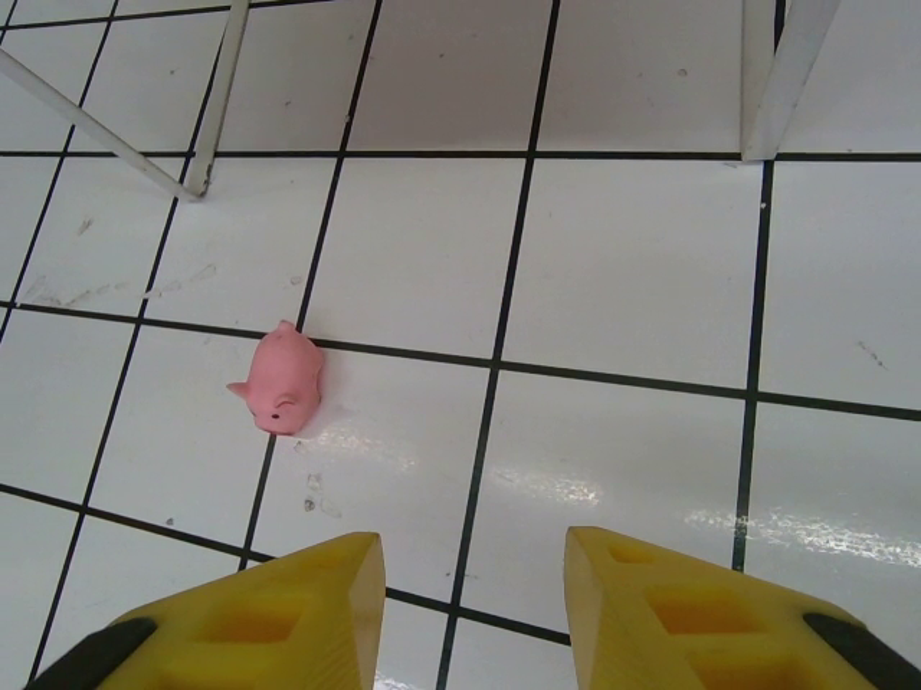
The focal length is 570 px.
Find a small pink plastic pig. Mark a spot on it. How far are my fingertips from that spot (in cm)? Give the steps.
Where the fingertips would meet: at (472, 560), depth ≈ 9.3 cm
Small pink plastic pig: at (279, 391), depth ≈ 24.2 cm
Ahead = object depth - fingertip depth = 24.2 - 9.3 = 14.9 cm
Right of the fingertips ≈ -7.9 cm
Down from the fingertips ≈ -1.7 cm
Straight-line distance = √(ahead² + right² + down²) = √(14.9² + (-7.9)² + (-1.7)²) = 17.0 cm
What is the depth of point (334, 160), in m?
0.294
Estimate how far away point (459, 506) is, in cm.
23.3
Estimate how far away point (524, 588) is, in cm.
21.9
